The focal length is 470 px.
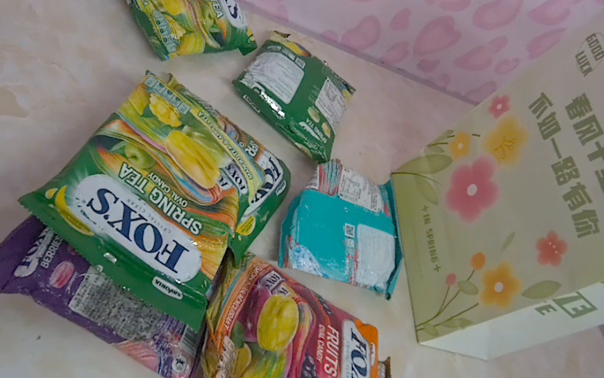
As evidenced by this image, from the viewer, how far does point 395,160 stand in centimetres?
64.3

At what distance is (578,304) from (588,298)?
0.01 m

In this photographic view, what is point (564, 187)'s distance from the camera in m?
0.43

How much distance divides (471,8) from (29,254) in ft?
2.23

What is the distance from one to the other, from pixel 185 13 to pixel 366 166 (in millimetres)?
271

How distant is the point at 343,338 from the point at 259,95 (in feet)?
0.82

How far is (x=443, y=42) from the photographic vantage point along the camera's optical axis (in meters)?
0.78

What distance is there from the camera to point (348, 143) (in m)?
0.60

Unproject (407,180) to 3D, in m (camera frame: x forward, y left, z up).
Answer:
(0.577, -0.121, 0.008)

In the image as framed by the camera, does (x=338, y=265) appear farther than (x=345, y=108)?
No

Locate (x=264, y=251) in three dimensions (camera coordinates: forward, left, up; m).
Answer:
(0.438, 0.038, -0.056)

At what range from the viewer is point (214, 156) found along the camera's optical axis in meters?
0.38

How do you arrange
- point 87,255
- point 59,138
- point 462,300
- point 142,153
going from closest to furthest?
point 87,255 < point 142,153 < point 59,138 < point 462,300

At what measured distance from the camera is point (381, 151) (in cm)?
63.3

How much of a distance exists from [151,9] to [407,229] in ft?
1.17

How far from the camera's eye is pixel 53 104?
14.71 inches

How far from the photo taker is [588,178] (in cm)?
41.6

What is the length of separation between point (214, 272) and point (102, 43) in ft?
0.81

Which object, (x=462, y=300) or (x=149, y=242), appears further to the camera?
(x=462, y=300)

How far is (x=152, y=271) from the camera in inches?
12.23

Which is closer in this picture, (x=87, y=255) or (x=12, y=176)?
(x=87, y=255)

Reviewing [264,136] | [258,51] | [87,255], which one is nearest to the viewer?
[87,255]

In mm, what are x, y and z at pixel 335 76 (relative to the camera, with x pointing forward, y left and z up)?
(598, -36, 129)
